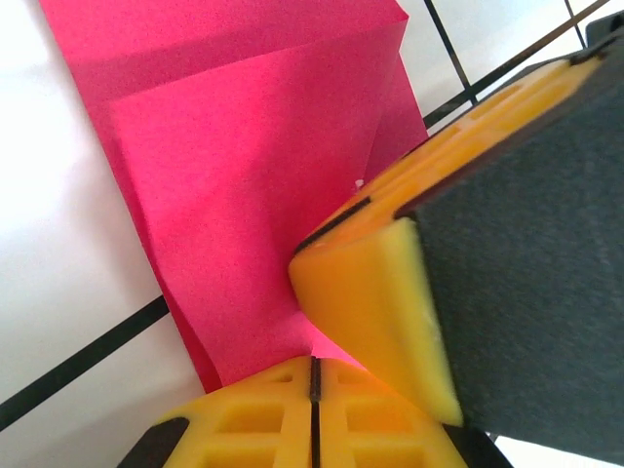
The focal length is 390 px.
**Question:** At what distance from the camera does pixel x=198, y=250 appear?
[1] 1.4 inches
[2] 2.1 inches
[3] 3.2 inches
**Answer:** 3

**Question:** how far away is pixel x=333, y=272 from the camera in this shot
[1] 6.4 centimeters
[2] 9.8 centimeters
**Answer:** 1

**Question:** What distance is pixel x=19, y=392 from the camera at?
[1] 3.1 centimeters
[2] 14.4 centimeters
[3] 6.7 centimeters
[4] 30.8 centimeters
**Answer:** 3

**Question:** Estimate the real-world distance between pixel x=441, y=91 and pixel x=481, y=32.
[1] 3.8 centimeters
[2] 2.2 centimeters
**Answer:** 1

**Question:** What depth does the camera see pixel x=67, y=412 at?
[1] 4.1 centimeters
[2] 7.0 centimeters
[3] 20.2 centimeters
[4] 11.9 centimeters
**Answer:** 2

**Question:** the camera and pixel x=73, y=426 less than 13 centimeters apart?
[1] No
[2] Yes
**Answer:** 2

